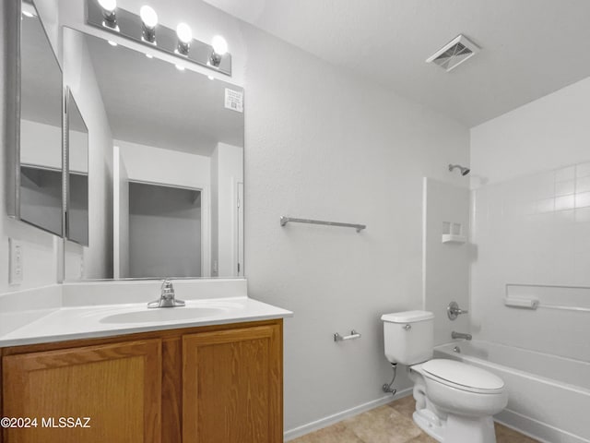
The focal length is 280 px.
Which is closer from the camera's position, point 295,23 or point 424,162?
point 295,23

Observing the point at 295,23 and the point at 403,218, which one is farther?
the point at 403,218

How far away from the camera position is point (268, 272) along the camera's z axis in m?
1.60

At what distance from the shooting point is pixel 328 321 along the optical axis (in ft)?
5.85

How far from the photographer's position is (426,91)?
2225mm

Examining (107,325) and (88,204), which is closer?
(107,325)

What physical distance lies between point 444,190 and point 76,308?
8.79 feet

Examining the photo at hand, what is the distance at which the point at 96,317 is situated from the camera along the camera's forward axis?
1.02 m

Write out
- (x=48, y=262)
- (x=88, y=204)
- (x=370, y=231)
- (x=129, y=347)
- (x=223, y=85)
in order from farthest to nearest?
(x=370, y=231) > (x=223, y=85) > (x=88, y=204) > (x=48, y=262) > (x=129, y=347)

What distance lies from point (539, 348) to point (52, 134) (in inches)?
130

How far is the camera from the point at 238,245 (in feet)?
4.98

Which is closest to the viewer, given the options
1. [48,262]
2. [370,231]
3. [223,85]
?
[48,262]

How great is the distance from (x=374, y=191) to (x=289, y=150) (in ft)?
2.48

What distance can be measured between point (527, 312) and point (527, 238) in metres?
0.60

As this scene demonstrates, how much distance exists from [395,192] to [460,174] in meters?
0.95

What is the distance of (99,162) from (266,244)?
0.90 metres

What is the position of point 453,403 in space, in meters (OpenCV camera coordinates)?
(0.83, 0.95, 1.46)

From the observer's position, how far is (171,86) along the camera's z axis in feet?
4.63

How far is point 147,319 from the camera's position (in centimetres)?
114

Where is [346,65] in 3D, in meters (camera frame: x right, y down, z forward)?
(0.36, -1.09, 1.96)

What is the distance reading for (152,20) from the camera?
129 centimetres

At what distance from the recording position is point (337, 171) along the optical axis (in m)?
1.91

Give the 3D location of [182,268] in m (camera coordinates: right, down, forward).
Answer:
(-0.56, 0.23, 1.39)
